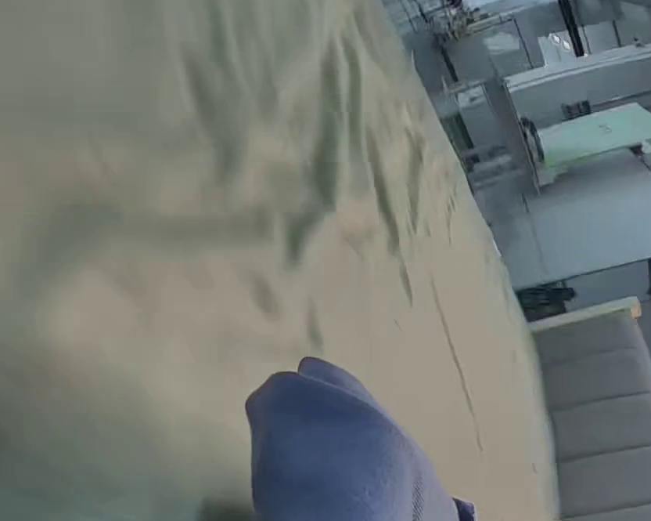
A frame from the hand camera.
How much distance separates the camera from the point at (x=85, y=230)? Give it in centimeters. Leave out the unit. 13.2
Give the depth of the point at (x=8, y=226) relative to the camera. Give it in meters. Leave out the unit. 0.108
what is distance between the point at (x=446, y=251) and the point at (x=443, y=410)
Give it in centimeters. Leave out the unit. 24.7
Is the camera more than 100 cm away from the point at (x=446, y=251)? No
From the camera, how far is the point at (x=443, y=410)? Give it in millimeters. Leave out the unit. 374
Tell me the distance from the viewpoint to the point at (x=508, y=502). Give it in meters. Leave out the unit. 0.491
